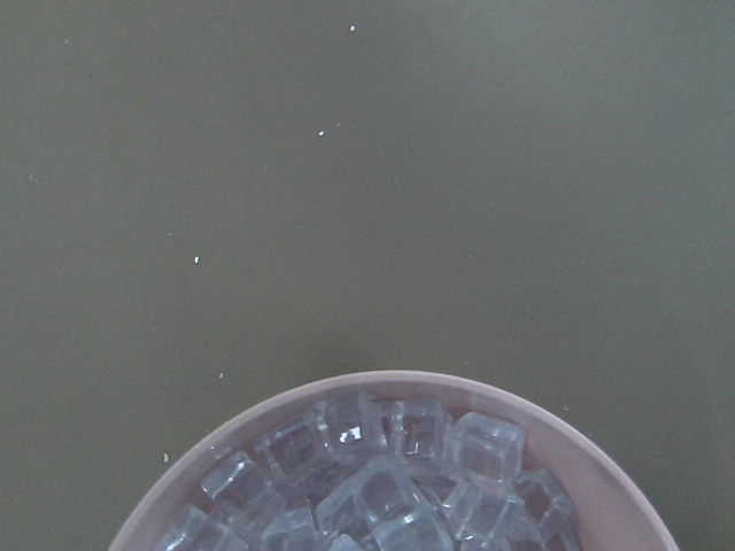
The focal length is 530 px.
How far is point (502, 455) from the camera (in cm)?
19.7
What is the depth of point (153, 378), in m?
0.262
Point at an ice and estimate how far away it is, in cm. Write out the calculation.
Pixel: (484, 444)
Edges: (447, 438), (520, 462)
Size in pixels = √((520 - 447)² + (462 - 438)²) = 77 px
Real size ≈ 2.8 cm
Distance from the camera = focal length × real size / size in pixels = 530 × 2.8 / 77 = 19.3 cm
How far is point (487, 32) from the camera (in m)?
0.300
